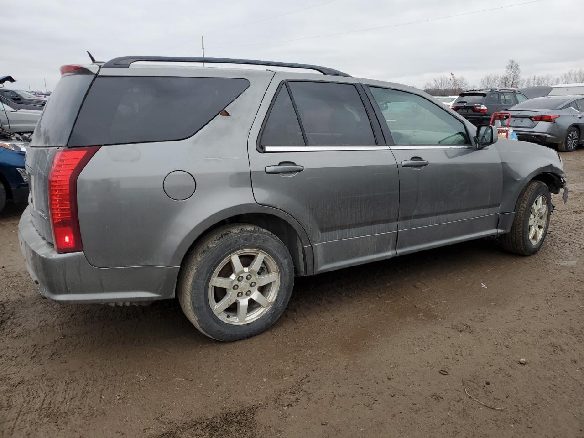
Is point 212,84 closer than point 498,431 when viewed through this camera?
No

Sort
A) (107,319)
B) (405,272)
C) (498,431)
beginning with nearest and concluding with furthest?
1. (498,431)
2. (107,319)
3. (405,272)

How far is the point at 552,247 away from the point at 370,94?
9.38 ft

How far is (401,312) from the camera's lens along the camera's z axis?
3420 millimetres

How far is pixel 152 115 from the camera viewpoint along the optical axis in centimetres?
265

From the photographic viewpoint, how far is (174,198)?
2.59 meters

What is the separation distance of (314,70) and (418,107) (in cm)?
101

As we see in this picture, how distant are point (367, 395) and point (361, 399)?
6 cm

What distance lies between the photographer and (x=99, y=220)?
8.09 ft

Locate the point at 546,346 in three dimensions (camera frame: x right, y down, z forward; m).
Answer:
(1.64, 0.82, 2.92)

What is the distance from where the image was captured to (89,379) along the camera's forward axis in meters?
2.62

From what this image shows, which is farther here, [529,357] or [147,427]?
[529,357]

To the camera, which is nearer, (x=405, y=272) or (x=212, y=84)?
(x=212, y=84)

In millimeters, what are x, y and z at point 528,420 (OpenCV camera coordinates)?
(1185, 1009, 2271)

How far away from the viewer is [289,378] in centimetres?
262

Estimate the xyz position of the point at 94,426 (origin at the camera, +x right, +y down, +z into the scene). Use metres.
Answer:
(-0.98, 1.02, 2.24)

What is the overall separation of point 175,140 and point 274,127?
2.22 feet

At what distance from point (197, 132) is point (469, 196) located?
2425mm

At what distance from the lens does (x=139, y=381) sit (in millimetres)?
2605

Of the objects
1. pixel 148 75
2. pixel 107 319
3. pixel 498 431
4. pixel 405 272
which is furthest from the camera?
pixel 405 272

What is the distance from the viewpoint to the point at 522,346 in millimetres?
2916

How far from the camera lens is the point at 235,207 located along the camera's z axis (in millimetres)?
2770

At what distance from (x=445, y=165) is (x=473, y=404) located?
1.96m
